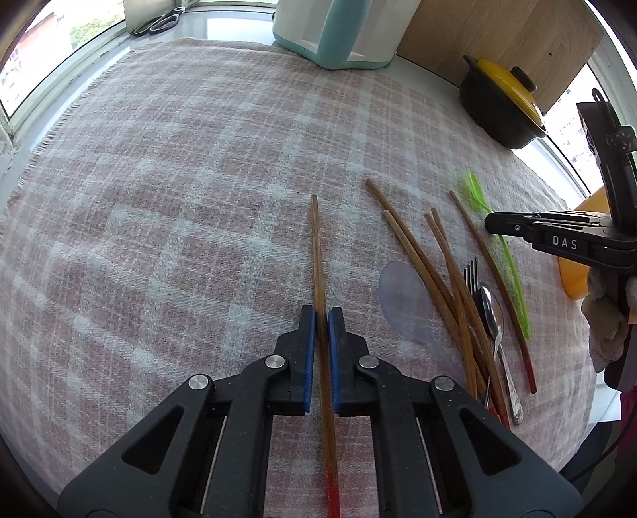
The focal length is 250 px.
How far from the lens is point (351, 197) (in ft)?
0.530

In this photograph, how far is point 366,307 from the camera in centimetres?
13.7

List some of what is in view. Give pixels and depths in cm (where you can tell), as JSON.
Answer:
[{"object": "metal fork", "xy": [471, 274], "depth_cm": 16.2}, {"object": "green spoon", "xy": [477, 195], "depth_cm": 19.9}, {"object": "clear plastic spoon", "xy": [402, 295]}, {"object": "pink checked cloth", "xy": [179, 179], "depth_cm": 13.6}, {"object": "metal spoon", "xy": [494, 314], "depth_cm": 14.8}, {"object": "brown chopstick", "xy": [317, 247], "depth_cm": 14.3}]

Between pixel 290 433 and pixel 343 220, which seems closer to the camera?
pixel 290 433

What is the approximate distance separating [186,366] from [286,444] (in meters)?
0.066

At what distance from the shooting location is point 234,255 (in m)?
0.129

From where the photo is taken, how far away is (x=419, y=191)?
0.590ft

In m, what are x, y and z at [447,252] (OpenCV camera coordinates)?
(0.088, 0.000, 0.153)

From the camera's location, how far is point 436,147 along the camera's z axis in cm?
21.3

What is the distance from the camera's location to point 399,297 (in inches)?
5.68

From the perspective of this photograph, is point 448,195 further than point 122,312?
Yes

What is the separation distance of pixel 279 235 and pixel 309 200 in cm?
3.1

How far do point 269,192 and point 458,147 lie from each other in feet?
0.717

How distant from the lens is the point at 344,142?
180 mm

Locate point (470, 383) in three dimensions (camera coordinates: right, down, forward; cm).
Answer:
(10.3, 9.0, 12.6)

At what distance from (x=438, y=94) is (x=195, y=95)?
32.3 cm

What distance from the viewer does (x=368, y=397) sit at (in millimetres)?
67

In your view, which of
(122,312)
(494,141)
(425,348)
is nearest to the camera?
(122,312)
